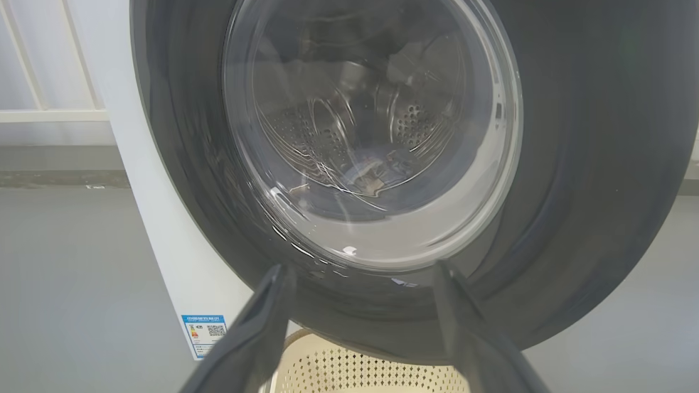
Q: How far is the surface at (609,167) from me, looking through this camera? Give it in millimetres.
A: 207 mm.
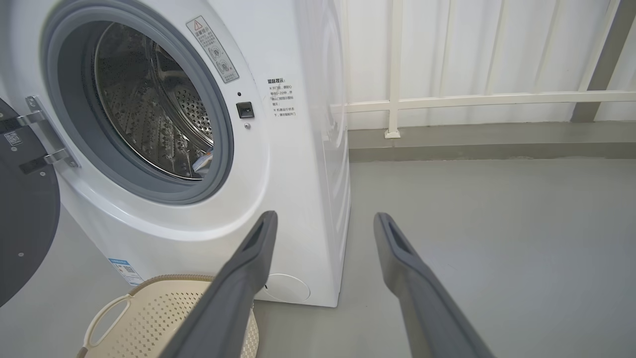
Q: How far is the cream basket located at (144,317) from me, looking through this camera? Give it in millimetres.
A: 501 mm.
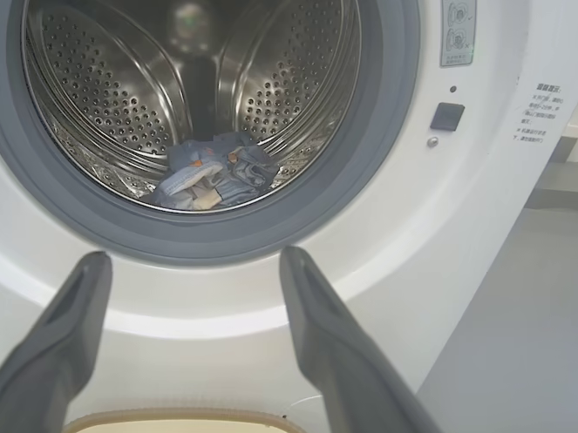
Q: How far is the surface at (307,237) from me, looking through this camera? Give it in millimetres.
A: 402 mm.
